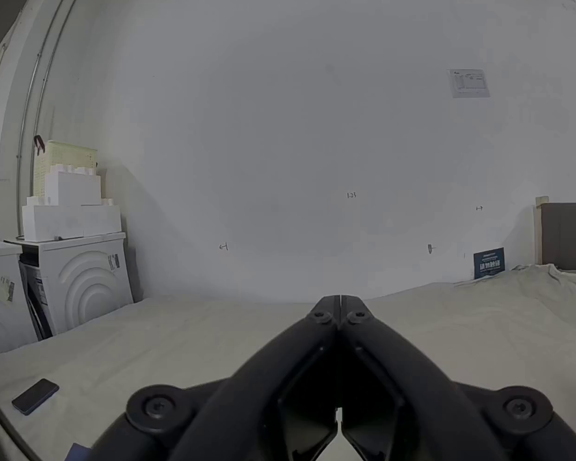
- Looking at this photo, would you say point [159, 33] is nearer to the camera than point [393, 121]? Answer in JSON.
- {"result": false}
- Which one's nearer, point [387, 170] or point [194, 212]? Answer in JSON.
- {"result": "point [387, 170]"}
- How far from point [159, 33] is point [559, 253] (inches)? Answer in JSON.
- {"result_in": 101.0}
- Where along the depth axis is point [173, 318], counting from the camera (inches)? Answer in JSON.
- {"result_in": 40.5}
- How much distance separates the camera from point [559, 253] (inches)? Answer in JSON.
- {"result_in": 27.9}
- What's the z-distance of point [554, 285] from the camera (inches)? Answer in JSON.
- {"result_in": 24.0}
